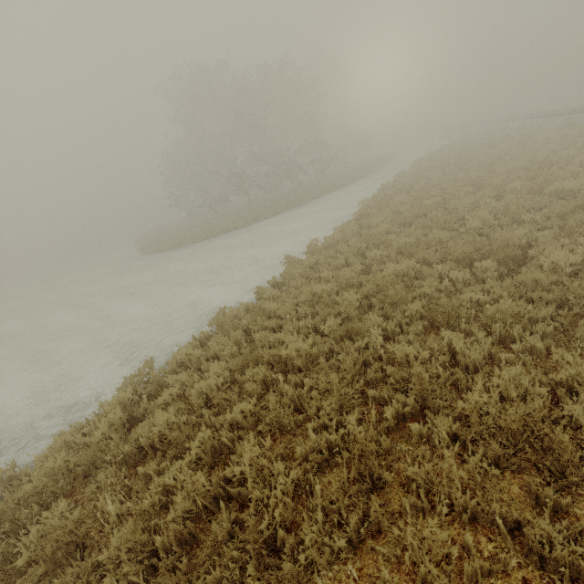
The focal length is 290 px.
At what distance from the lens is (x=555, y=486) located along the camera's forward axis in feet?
9.26

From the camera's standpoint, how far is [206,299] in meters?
12.3

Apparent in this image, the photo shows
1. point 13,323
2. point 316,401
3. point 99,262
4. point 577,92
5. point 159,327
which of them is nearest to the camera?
point 316,401

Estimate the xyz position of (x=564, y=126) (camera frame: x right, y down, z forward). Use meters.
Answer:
(18.67, -11.35, 20.02)

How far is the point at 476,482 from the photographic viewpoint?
3131 mm

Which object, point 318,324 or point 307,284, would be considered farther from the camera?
point 307,284

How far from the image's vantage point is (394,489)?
3369 millimetres

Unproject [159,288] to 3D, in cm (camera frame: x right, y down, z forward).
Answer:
(-745, -18, 1638)

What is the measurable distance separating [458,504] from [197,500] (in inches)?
111

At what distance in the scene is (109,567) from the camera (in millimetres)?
2918

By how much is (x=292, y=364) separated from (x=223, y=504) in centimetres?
265

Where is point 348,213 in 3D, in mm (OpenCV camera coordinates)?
(3558, -4947, 18516)

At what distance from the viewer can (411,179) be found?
19.0m

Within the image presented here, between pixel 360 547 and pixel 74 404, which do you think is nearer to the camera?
pixel 360 547

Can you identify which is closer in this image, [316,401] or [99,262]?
[316,401]

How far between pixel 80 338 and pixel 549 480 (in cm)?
1535

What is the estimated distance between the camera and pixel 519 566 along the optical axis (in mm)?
2535

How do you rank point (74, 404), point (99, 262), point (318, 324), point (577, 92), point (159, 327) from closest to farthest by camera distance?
point (318, 324) → point (74, 404) → point (159, 327) → point (99, 262) → point (577, 92)

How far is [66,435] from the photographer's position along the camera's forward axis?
5.83 metres

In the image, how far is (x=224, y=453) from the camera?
452 cm

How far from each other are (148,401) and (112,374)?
324cm
